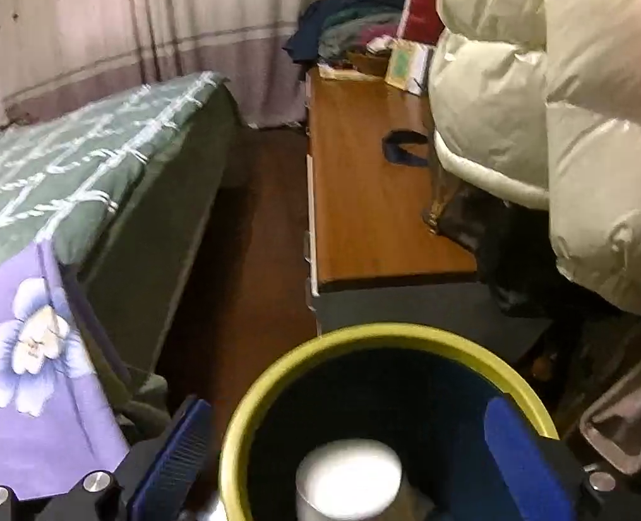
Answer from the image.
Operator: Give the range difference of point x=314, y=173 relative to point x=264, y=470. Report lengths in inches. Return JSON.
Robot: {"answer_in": 23.0}
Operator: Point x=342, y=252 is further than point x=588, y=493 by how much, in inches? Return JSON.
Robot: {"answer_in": 21.5}
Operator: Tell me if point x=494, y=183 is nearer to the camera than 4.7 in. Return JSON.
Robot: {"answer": false}
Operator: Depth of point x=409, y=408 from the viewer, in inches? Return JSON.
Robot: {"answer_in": 13.0}
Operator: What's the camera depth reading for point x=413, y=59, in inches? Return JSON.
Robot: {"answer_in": 51.2}
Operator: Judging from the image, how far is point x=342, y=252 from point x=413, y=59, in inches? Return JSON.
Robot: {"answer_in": 42.2}
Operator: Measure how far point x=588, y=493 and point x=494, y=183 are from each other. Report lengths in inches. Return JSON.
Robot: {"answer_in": 10.9}
